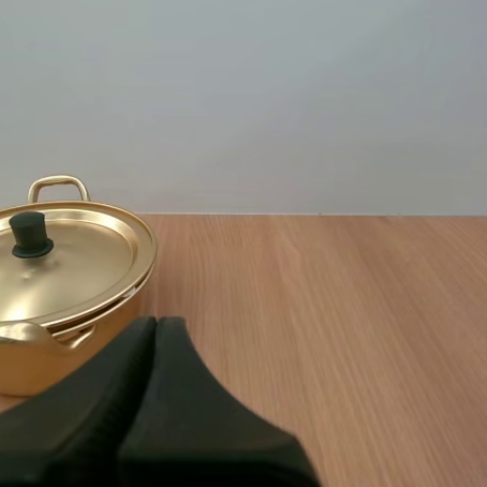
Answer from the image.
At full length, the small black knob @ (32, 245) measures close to 32 millimetres.
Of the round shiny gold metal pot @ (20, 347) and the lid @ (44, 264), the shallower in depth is the round shiny gold metal pot.
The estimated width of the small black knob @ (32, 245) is 20 millimetres.
